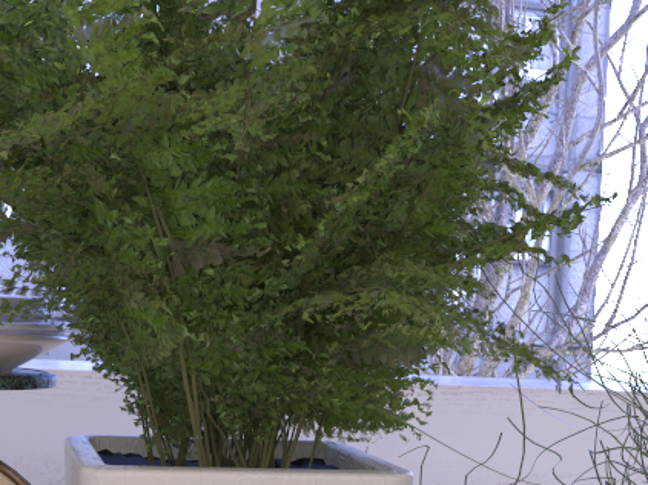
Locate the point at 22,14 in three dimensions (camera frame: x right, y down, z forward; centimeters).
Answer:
(-12, -9, 58)

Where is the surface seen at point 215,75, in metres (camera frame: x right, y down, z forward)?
(-0.05, -0.07, 0.62)

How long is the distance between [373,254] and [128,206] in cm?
13

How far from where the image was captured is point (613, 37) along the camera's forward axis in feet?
9.52

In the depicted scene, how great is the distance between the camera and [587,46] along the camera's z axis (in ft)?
16.3

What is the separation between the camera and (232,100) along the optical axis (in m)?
0.58

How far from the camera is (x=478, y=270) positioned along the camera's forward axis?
4843mm

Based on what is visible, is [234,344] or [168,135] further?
[234,344]

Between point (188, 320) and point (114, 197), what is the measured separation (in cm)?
7

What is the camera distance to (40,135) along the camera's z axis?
0.56 metres

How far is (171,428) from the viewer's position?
0.70 meters

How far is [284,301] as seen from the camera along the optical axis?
676 mm

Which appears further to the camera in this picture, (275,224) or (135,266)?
(275,224)

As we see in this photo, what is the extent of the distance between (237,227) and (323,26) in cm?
10

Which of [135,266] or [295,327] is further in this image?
[295,327]

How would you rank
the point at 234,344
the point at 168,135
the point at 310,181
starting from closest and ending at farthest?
the point at 168,135 < the point at 234,344 < the point at 310,181

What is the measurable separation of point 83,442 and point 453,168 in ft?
0.81

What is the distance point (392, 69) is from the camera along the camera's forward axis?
0.68m

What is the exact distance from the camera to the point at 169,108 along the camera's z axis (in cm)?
62

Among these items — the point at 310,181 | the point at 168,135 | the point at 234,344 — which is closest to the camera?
the point at 168,135

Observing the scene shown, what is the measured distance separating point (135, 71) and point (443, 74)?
176 mm

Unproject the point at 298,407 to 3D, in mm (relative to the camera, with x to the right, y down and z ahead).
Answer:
(-13, 85, 698)

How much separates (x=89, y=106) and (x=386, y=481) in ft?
0.78
